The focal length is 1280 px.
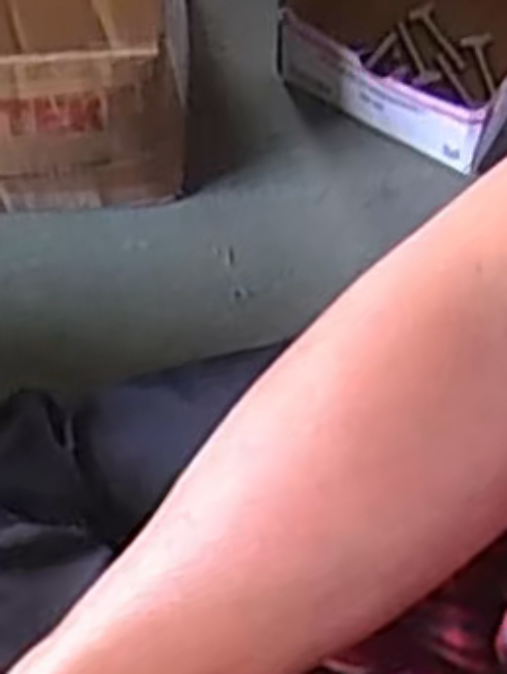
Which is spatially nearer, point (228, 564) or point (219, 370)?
point (228, 564)

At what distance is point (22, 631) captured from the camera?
0.440m

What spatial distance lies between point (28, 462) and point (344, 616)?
0.192 meters

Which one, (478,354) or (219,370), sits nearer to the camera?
(478,354)

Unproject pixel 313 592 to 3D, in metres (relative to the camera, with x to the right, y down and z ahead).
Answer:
(0.016, 0.070, 0.369)

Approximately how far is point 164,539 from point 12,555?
0.120 m

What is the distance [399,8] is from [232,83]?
121mm

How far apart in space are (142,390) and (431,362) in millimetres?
210

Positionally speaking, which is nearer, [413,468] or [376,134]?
[413,468]

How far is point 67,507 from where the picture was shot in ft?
1.658

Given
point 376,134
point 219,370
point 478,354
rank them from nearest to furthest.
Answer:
point 478,354, point 219,370, point 376,134

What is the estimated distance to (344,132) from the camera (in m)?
0.822

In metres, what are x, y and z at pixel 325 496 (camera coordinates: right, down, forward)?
(0.019, 0.043, 0.359)

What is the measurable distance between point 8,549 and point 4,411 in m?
0.108

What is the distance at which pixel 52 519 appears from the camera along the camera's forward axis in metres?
0.501

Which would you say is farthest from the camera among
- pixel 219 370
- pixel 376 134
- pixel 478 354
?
pixel 376 134

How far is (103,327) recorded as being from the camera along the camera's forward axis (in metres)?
0.775

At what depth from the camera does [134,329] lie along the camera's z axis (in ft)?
2.539

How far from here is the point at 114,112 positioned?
2.289 ft

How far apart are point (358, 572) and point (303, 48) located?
484 mm

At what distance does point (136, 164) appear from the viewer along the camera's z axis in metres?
0.756

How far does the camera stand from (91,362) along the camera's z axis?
0.765 meters

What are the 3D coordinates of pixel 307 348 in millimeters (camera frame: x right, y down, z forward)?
(15, 3, 371)
